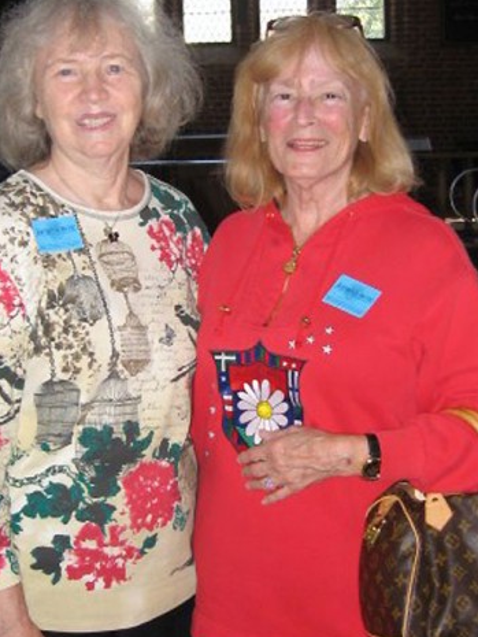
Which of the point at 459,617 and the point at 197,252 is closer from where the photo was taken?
the point at 459,617

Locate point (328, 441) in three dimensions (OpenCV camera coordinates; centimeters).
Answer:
(14, 19, 151)

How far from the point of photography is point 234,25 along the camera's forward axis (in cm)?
1271

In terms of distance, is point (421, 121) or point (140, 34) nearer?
point (140, 34)

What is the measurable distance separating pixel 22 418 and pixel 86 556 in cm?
26

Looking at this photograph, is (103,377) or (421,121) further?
(421,121)

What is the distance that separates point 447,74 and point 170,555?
11.4 meters

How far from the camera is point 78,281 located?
1.60m

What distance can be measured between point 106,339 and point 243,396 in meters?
0.25

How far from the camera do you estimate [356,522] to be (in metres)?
1.64

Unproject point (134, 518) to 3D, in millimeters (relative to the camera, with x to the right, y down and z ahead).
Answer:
(-173, 332, 1658)

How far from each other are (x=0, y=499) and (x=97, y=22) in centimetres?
81

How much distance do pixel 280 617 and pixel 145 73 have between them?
3.21 ft

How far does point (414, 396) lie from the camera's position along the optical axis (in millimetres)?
1627

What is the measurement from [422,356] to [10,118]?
0.83 meters

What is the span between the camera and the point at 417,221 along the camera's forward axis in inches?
66.5

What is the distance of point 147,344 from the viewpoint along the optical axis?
5.38 ft

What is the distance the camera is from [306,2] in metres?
12.6

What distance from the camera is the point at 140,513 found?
5.45ft

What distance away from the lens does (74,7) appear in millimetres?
1691

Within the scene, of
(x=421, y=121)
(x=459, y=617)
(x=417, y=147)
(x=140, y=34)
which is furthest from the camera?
(x=421, y=121)

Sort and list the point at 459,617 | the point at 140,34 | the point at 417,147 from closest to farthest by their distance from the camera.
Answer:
the point at 459,617 → the point at 140,34 → the point at 417,147

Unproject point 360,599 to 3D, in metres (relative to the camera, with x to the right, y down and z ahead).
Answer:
(0.19, 0.44, 1.56)
